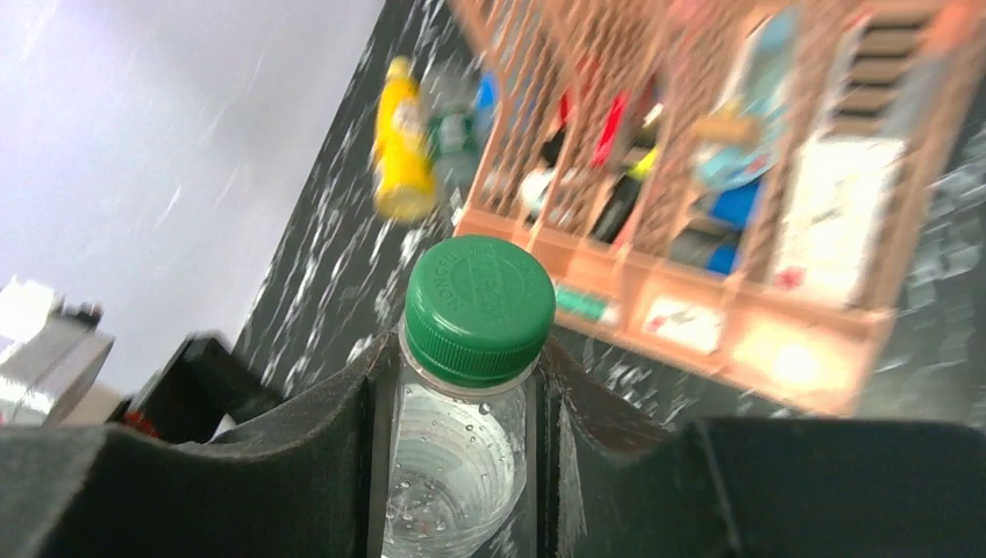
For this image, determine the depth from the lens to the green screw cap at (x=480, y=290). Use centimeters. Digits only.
10.9
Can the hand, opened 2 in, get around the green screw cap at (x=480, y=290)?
Yes
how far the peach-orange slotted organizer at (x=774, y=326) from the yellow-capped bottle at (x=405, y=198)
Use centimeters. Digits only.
38.5
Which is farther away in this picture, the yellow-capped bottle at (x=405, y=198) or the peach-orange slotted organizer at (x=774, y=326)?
yellow-capped bottle
